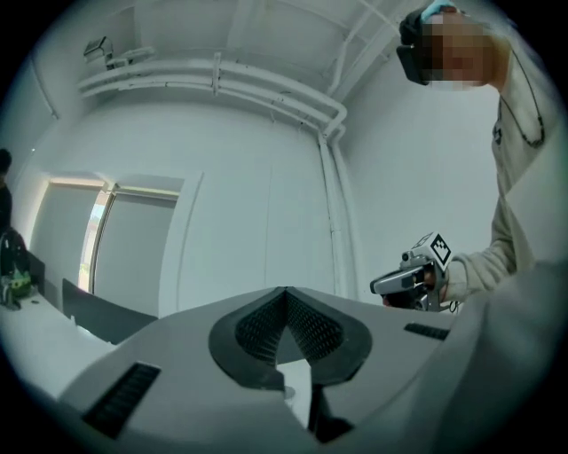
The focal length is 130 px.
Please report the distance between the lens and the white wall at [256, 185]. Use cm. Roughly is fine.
91
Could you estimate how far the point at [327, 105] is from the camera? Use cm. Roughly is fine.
109
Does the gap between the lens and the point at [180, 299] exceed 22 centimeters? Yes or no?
Yes
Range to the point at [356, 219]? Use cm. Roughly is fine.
109
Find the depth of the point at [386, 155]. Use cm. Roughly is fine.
93
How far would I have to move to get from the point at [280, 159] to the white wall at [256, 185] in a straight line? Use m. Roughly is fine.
0.37
